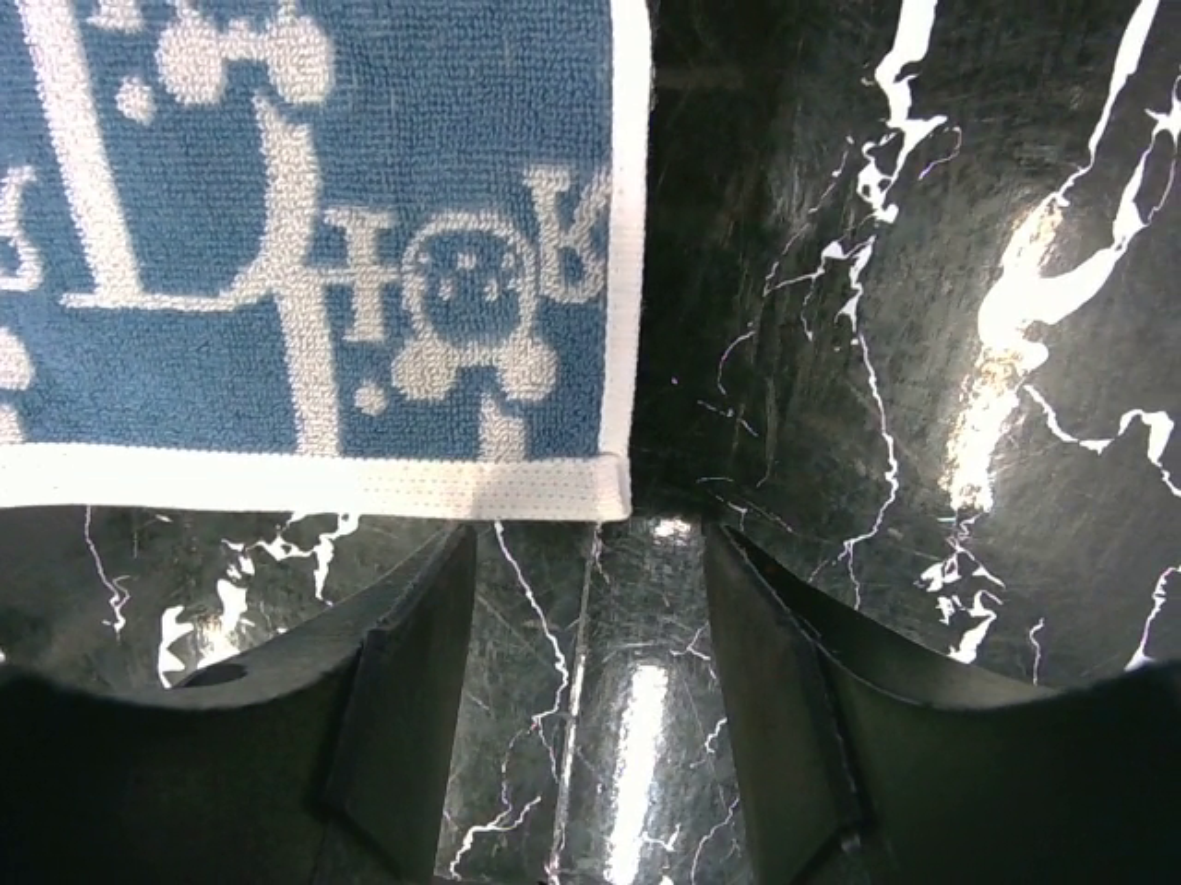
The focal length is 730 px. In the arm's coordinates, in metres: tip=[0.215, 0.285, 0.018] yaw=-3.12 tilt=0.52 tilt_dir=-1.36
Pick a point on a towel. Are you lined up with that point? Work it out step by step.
Towel: at (322, 240)
Spot straight below the gripper: (595, 521)
Offset right in the image ≈ -0.049 m
Offset up in the image ≈ 0.061 m
Image right, in the arm's axes = (cos(yaw), sin(yaw)) = (cos(-3.12), sin(-3.12)) = (-1.000, -0.022)
Image up, in the arm's axes = (-sin(yaw), cos(yaw)) = (0.022, -1.000)
Move = offset right · image right + offset up · image up = -0.049 · (-1.000, -0.022) + 0.061 · (0.022, -1.000) = (0.050, -0.060) m
Goal = tip + move = (0.215, 0.285) + (0.050, -0.060) = (0.265, 0.225) m
Distance to move = √(0.050² + (-0.060)²) = 0.078 m
Lined up (within 0.02 m)? 0.078 ≥ 0.02, so no
